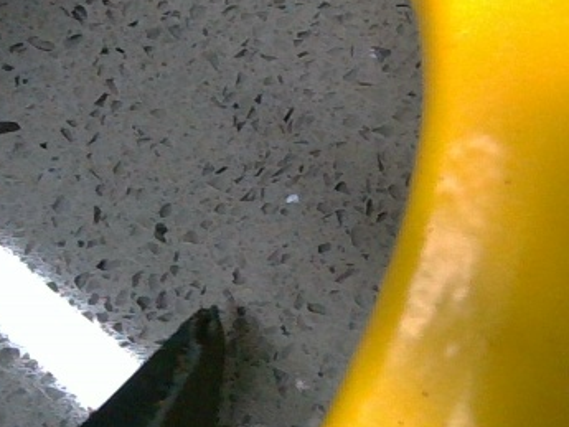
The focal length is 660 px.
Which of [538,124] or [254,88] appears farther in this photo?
[254,88]

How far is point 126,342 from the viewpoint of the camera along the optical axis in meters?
0.11

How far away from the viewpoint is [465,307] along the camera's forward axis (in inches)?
2.88

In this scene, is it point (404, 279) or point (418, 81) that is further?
point (418, 81)

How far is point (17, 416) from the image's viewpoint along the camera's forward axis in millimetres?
110

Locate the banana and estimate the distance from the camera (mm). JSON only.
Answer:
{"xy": [543, 187], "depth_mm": 73}

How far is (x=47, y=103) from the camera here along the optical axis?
11.9 centimetres

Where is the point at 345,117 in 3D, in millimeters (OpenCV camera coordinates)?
(11, -17, 116)

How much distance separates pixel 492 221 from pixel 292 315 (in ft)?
0.15

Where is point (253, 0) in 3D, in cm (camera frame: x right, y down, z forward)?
(-0.6, -4.0, 12.2)

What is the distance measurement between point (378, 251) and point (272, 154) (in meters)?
0.03

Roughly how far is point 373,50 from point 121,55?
4.6cm

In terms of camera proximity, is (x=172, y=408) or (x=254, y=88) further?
(x=254, y=88)

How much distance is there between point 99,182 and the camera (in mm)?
116

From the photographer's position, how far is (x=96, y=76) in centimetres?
11.9

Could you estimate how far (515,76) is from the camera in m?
0.08

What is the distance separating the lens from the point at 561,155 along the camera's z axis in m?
0.07

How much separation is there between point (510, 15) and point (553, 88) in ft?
0.04
